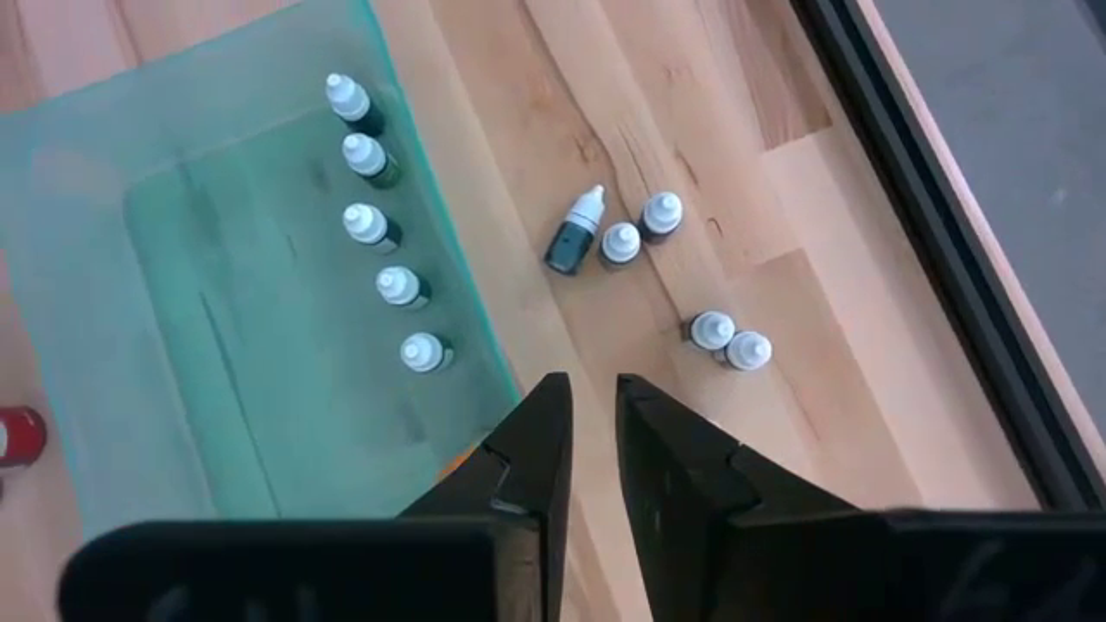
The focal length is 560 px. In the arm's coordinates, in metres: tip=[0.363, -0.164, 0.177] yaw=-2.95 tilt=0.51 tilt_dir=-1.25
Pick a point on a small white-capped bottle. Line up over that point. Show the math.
Small white-capped bottle: at (370, 227)
Going straight down, the gripper lands at: (595, 393)
Offset right in the image ≈ -0.105 m
Offset up in the image ≈ 0.077 m
Image right, in the arm's axes = (cos(yaw), sin(yaw)) = (cos(-2.95), sin(-2.95)) = (-0.982, -0.190)
Image up, in the arm's axes = (-sin(yaw), cos(yaw)) = (0.190, -0.982)
Move = offset right · image right + offset up · image up = -0.105 · (-0.982, -0.190) + 0.077 · (0.190, -0.982) = (0.118, -0.056) m
New position = tip + move = (0.363, -0.164) + (0.118, -0.056) = (0.481, -0.220) m
Distance to move = √(0.118² + (-0.056)²) = 0.131 m
Lined up before moving (within 0.02 m)? 0.131 ≥ 0.02, so no
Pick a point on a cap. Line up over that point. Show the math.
Cap: at (367, 158)
Going straight down, the gripper lands at: (595, 393)
Offset right in the image ≈ -0.109 m
Offset up in the image ≈ 0.112 m
Image right, in the arm's axes = (cos(yaw), sin(yaw)) = (cos(-2.95), sin(-2.95)) = (-0.982, -0.190)
Image up, in the arm's axes = (-sin(yaw), cos(yaw)) = (0.190, -0.982)
Move = offset right · image right + offset up · image up = -0.109 · (-0.982, -0.190) + 0.112 · (0.190, -0.982) = (0.128, -0.089) m
New position = tip + move = (0.363, -0.164) + (0.128, -0.089) = (0.491, -0.253) m
Distance to move = √(0.128² + (-0.089)²) = 0.156 m
Lined up before moving (within 0.02 m)? 0.156 ≥ 0.02, so no
